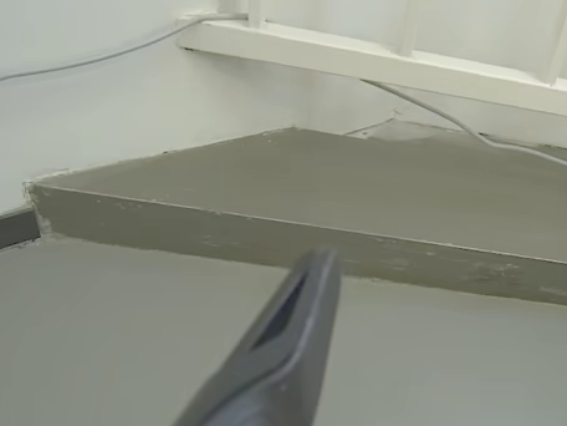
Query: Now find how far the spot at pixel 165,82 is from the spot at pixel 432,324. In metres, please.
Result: approx 0.458 metres
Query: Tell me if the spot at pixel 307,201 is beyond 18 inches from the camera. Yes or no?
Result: yes
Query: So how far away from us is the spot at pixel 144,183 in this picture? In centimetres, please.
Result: The depth is 83.6 centimetres.
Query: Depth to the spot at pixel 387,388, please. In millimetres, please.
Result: Close to 663 millimetres.
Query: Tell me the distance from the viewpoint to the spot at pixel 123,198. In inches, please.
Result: Around 31.8 inches.
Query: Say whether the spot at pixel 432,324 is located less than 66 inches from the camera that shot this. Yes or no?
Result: yes
